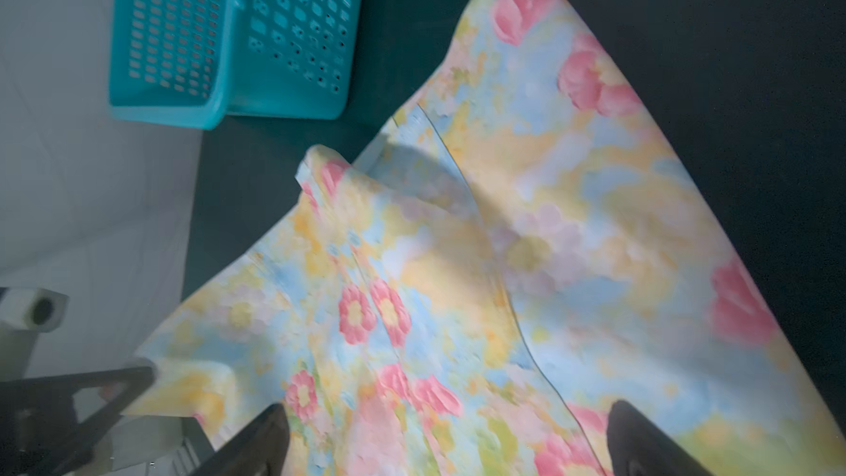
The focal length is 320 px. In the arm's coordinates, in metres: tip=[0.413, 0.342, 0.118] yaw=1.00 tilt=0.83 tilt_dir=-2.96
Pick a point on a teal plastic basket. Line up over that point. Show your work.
Teal plastic basket: at (234, 37)
Going straight down, the gripper lands at: (535, 365)
Error right in the picture ≈ -0.141 m
Error up in the picture ≈ 0.170 m
Picture right, in the arm's axes = (cos(yaw), sin(yaw)) = (cos(1.00), sin(1.00)) = (0.540, 0.841)
Picture up, in the arm's axes = (-sin(yaw), cos(yaw)) = (-0.841, 0.540)
Move = error right × picture right + error up × picture up = -0.141 × (0.540, 0.841) + 0.170 × (-0.841, 0.540) = (-0.219, -0.027) m
New position = tip + move = (0.413, 0.342) + (-0.219, -0.027) = (0.194, 0.315) m
Length of the move = √((-0.219)² + (-0.027)²) = 0.221 m
Already lined up (within 0.02 m)? 0.221 ≥ 0.02, so no
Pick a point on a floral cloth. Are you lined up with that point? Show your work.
Floral cloth: at (492, 280)
Going straight down, the gripper lands at: (535, 365)
Error right in the picture ≈ -0.021 m
Error up in the picture ≈ 0.038 m
Picture right, in the arm's axes = (cos(yaw), sin(yaw)) = (cos(1.00), sin(1.00)) = (0.540, 0.841)
Picture up, in the arm's axes = (-sin(yaw), cos(yaw)) = (-0.841, 0.540)
Move = error right × picture right + error up × picture up = -0.021 × (0.540, 0.841) + 0.038 × (-0.841, 0.540) = (-0.043, 0.003) m
New position = tip + move = (0.413, 0.342) + (-0.043, 0.003) = (0.370, 0.345) m
Length of the move = √((-0.043)² + 0.003²) = 0.043 m
Lined up (within 0.02 m)? 0.043 ≥ 0.02, so no
